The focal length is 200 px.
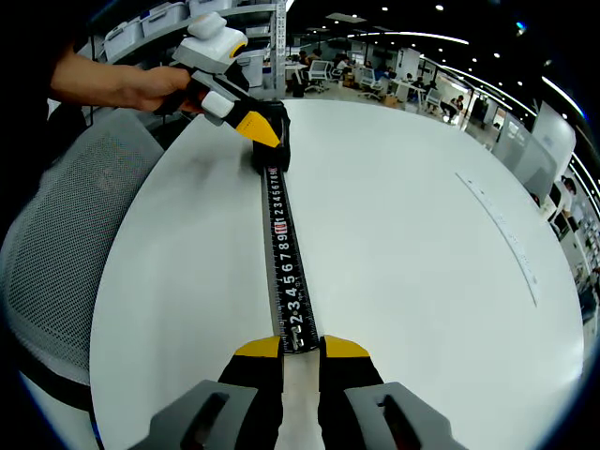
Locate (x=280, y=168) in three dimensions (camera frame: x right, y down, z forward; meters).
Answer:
(-0.026, -0.088, 0.235)

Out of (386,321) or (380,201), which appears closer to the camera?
(386,321)

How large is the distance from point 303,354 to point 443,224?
220mm

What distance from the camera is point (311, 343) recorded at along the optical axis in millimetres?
109

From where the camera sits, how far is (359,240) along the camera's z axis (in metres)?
0.183

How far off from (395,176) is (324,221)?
5.81 inches

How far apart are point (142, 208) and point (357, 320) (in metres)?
0.289

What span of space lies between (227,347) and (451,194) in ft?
1.156

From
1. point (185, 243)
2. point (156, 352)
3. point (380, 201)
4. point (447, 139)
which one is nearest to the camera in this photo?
point (156, 352)

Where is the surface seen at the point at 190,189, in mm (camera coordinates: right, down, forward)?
(-145, -65, 225)

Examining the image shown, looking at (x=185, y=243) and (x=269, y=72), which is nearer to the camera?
(x=185, y=243)

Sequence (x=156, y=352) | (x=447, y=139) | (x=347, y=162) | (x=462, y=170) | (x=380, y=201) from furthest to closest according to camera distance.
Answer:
(x=447, y=139) > (x=462, y=170) > (x=347, y=162) > (x=380, y=201) > (x=156, y=352)

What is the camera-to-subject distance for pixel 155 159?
0.295 m

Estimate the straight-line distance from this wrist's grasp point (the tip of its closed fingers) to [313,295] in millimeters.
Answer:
30

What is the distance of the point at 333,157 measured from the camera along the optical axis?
27.6 centimetres

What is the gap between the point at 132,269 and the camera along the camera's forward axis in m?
0.150

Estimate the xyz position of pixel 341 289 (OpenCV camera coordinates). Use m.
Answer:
(0.032, 0.040, 0.153)

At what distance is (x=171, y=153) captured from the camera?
11.87 inches

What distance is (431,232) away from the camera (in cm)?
19.4

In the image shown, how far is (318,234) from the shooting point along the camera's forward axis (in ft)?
0.608

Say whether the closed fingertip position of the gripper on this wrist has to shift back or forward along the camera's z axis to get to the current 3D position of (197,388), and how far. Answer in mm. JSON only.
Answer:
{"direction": "back", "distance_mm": 78}

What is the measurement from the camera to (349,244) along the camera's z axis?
180 millimetres

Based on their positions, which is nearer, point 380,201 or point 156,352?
point 156,352

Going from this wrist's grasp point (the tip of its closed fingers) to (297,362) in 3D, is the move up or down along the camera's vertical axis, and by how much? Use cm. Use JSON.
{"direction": "down", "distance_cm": 2.2}

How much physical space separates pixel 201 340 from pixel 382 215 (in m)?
0.212

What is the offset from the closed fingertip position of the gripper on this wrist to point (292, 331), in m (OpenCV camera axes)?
(-0.010, -0.004, -0.011)

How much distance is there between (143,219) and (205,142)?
20.2cm
